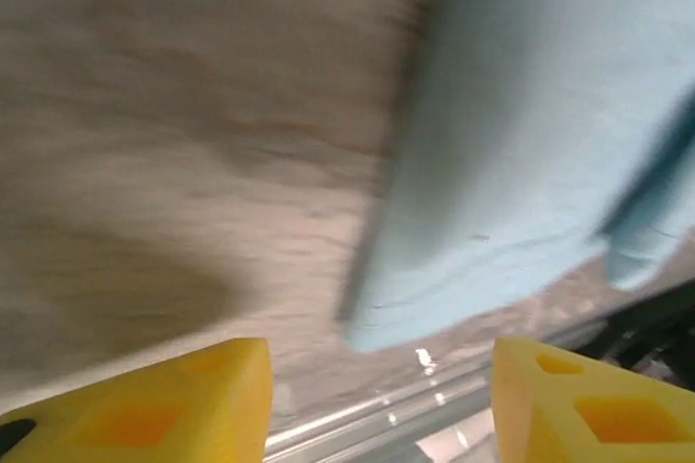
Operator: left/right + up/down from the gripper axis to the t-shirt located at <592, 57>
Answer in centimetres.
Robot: right by 3.2 / up by 4.9
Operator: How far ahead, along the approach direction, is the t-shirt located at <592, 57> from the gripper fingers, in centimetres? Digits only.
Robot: 1.4
